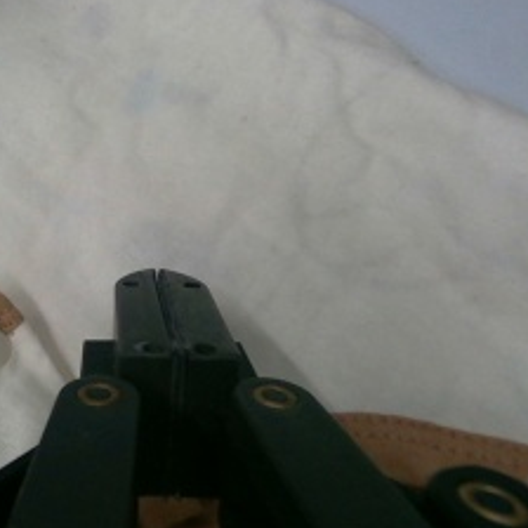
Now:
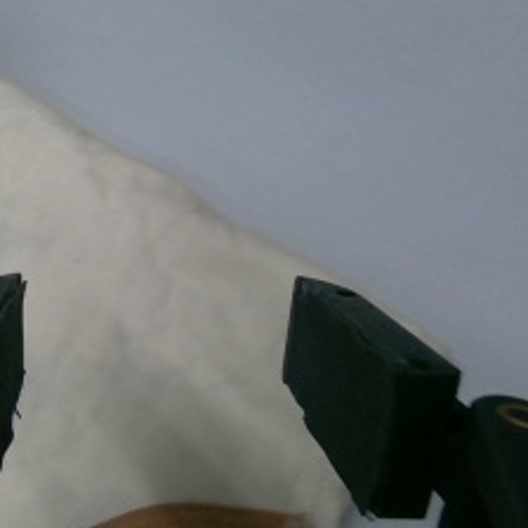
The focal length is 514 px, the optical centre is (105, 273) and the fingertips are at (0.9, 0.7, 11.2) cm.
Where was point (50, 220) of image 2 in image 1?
[210, 69]
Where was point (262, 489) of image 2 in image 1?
[498, 412]
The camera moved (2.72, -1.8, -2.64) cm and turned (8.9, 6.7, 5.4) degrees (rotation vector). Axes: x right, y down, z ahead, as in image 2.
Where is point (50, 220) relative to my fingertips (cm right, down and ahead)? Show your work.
Same point in image 1: (210, 69)
Lens distortion: small
Corrected for the turn = (210, 69) rotated by (-8.9, -6.7, -5.4) degrees = (130, 153)
Disparity in x = 130 - 50 = 80 px
Pixels from centre = 130 - 105 = 25 px
Depth = (focal length * move right - pixels from centre * move ahead) / disparity = (514 * 2.72 - 25 * (-2.64)) / 80 = (1398.08 - (-66)) / 80 = 1464.08 / 80 = 18.3 cm
Right of the camera = (x - centre x) * depth / focal length = (50 - 105) * 18.3 / 514 = -2.0 cm
Down from the camera = (y - centre y) * depth / focal length = (220 - 273) * 18.3 / 514 = -1.9 cm
From the fingertips = (right, down, depth) - fingertips = (-2.0, -1.9, 18.3) - (0.9, 0.7, 11.2) = (-2.9, -2.6, 7.1) cm
Between the fingers? no
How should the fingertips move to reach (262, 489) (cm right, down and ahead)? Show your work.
Same point in image 1: (498, 412)
Lens distortion: small
Corrected for the turn = (498, 412) rotated by (-8.9, -6.7, -5.4) degrees = (440, 452)
Disparity in x = 440 - 262 = 178 px
Pixels from centre = 440 - 105 = 335 px
Depth = (focal length * move right - pixels from centre * move ahead) / disparity = (514 * 2.72 - 335 * (-2.64)) / 178 = (1398.08 - (-884.4)) / 178 = 2282.48 / 178 = 12.8 cm
Right of the camera = (x - centre x) * depth / focal length = (262 - 105) * 12.8 / 514 = 3.9 cm
Down from the camera = (y - centre y) * depth / focal length = (489 - 273) * 12.8 / 514 = 5.4 cm
From the fingertips = (right, down, depth) - fingertips = (3.9, 5.4, 12.8) - (0.9, 0.7, 11.2) = (3.0, 4.7, 1.6) cm
Between the fingers? no
